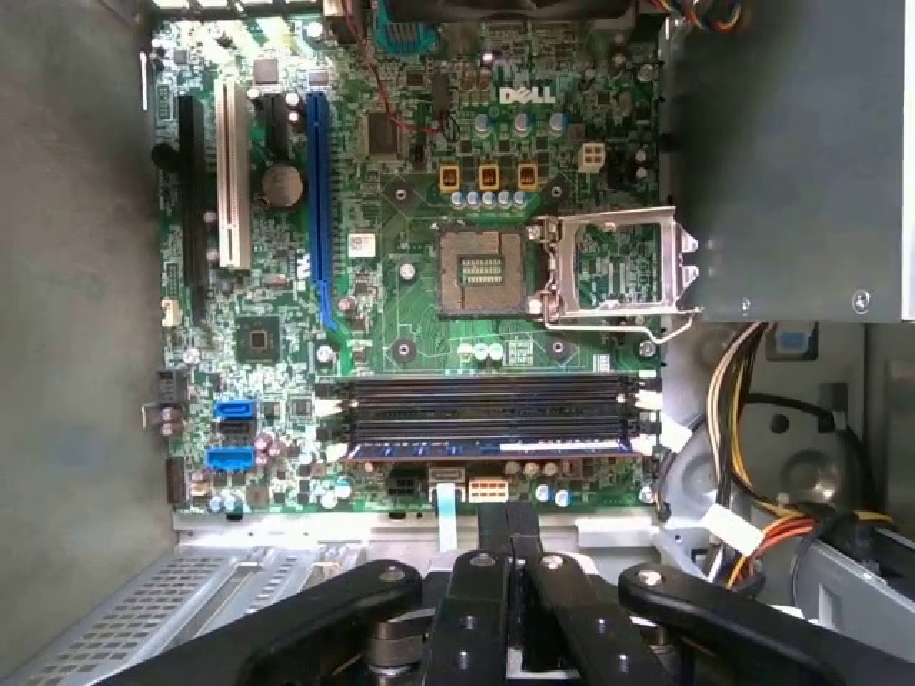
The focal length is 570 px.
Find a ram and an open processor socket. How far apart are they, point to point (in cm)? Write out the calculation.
Ram: pixel (486, 448), depth ≈ 25.9 cm
Open processor socket: pixel (486, 270), depth ≈ 27.4 cm
Gap in the image plane ≈ 8.3 cm
Depth gap = 27.4 - 25.9 = 1.5 cm
Straight-line distance = √(gap in the image plane² + depth gap²) = √(8.3² + 1.5²) = 8.4 cm
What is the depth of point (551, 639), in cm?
9.9
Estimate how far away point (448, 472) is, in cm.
27.2
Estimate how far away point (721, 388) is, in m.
0.272
